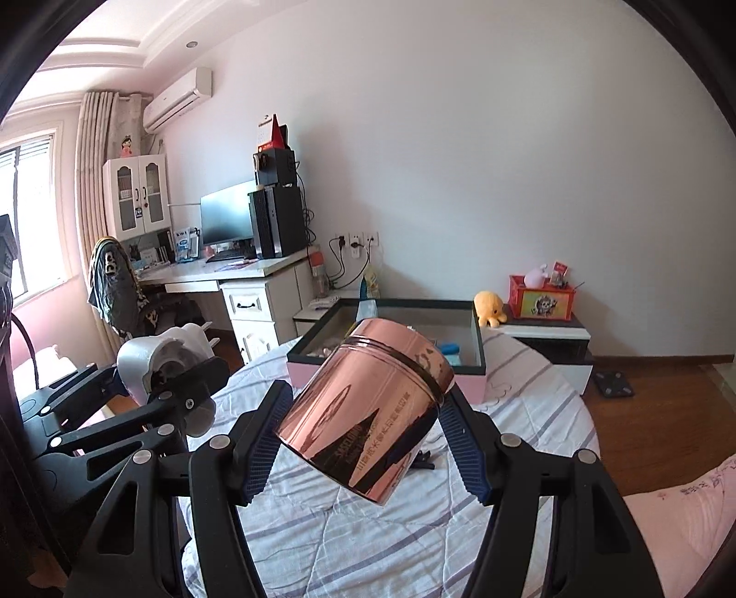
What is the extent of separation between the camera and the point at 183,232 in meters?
1.97

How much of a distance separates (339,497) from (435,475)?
100 mm

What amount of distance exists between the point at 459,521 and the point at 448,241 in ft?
4.63

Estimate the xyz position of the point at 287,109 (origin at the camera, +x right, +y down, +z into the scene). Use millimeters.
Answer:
(-468, -1282, 1382)

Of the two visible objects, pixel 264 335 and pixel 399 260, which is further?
pixel 399 260

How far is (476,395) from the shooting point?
342 millimetres

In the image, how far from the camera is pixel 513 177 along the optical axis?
1185 millimetres

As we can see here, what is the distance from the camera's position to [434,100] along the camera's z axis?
114.6 centimetres

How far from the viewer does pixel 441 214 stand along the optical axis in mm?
1384

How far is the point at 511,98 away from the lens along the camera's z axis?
100.6 centimetres

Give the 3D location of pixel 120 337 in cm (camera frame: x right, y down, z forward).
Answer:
(-151.2, 14.0, 128.7)

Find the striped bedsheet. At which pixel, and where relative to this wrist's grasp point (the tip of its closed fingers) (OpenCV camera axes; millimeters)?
(322,529), offset (-37, 158, 73)

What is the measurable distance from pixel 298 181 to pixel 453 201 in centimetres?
90.0

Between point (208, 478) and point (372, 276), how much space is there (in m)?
1.49

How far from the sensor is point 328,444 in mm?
75

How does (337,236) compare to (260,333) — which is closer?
(260,333)

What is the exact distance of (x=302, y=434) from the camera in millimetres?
79

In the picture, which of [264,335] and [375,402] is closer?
[375,402]

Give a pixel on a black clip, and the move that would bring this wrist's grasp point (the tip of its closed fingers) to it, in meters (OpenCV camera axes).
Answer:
[423, 460], offset (0.064, 0.117, 0.139)
